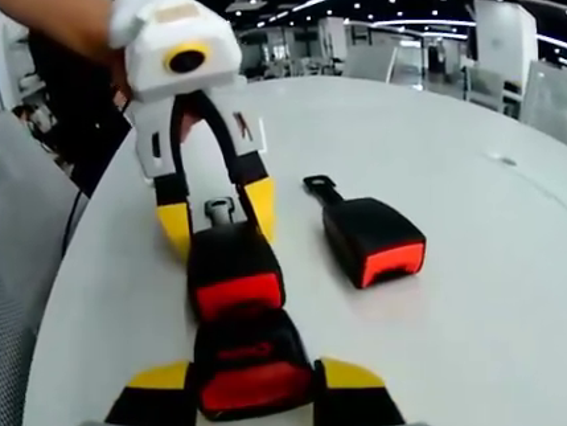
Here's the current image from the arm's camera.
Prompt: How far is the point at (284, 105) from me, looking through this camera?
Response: 29.0 inches

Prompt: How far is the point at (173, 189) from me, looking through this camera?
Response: 7.1 inches

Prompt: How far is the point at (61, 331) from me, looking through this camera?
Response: 5.3 inches

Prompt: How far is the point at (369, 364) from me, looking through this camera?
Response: 4.7 inches

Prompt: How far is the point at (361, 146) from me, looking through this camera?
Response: 15.6 inches

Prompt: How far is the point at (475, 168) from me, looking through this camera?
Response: 12.8 inches

